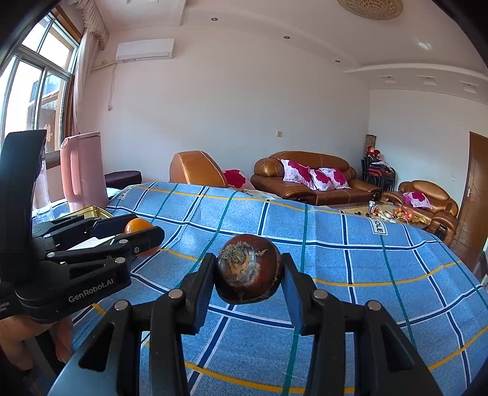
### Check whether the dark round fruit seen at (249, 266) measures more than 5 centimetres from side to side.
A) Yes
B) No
B

